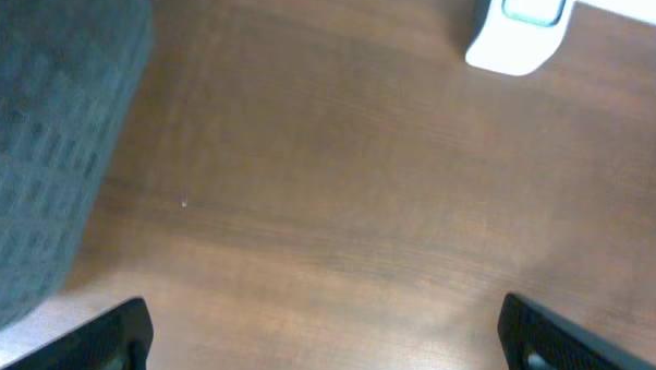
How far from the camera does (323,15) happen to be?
1.399ft

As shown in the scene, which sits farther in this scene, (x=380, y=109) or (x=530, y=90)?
(x=530, y=90)

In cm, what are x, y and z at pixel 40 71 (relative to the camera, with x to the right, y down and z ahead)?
(-17.6, -7.0, 21.6)

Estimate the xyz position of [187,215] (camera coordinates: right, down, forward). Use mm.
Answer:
(-147, 32, 371)

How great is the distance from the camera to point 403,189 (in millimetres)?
407

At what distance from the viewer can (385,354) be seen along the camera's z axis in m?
0.377

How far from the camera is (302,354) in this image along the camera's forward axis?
366 millimetres

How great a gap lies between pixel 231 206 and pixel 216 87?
135mm

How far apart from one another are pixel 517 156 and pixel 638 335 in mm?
257

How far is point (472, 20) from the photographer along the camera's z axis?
1.464 ft

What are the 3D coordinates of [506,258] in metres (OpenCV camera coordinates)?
(0.209, 0.086, 0.411)

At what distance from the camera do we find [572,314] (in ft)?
1.347

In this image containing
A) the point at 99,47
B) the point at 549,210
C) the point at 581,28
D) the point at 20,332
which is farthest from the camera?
the point at 581,28

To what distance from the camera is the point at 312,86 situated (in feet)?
1.349

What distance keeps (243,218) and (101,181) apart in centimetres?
15.0

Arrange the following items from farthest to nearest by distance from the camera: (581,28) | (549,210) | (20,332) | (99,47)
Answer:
(581,28) > (549,210) > (20,332) > (99,47)

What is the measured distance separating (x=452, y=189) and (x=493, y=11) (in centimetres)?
19.9

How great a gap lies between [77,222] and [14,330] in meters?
0.122

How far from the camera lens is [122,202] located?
36.5 cm

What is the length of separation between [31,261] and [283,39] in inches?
12.75

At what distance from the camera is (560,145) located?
44.2 cm

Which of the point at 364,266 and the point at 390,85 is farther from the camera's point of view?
the point at 390,85

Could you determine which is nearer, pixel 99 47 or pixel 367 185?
pixel 99 47
